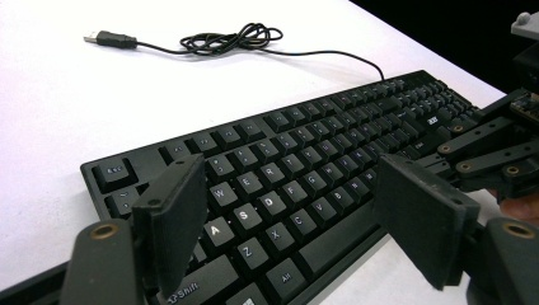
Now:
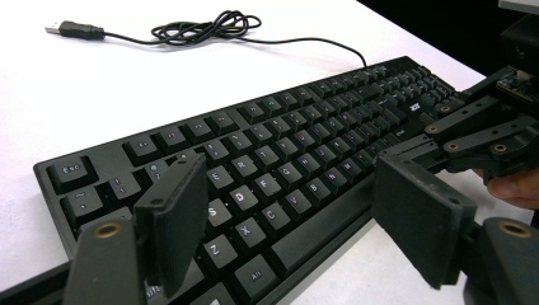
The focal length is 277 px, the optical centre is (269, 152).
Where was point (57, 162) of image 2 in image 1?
[102, 162]
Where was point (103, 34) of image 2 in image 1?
[135, 44]
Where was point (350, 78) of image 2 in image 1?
[369, 90]
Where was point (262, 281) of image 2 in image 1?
[292, 283]
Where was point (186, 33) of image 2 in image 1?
[212, 44]
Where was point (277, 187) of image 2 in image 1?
[304, 194]
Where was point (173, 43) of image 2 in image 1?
[200, 53]
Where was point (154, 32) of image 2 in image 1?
[182, 42]
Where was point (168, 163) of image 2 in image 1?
hidden
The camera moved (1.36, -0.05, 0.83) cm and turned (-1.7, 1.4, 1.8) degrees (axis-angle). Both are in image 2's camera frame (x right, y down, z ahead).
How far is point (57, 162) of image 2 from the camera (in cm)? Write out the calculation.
Match in image 1: (102, 162)
Lens distortion: small
With the camera's turn undone = (102, 162) rotated by (1.7, -1.4, -1.8) degrees = (93, 159)
Parallax in x = 93 − 57 = 36 px
Pixels from centre = 93 − 269 = -176 px
Depth = (focal length × move right − pixels from centre × move ahead) / parallax = (277 × 1.36 − (-176) × 0.83) / 36 = (376.72 − (-146.08)) / 36 = 522.8 / 36 = 14.5 cm
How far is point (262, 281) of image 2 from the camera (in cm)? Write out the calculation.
Match in image 1: (292, 283)
Lens distortion: small
With the camera's turn undone = (292, 283) rotated by (1.7, -1.4, -1.8) degrees = (289, 272)
Parallax in x = 289 − 262 = 27 px
Pixels from centre = 289 − 269 = 20 px
Depth = (focal length × move right − pixels from centre × move ahead) / parallax = (277 × 1.36 − 20 × 0.83) / 27 = (376.72 − 16.6) / 27 = 360.12 / 27 = 13.3 cm
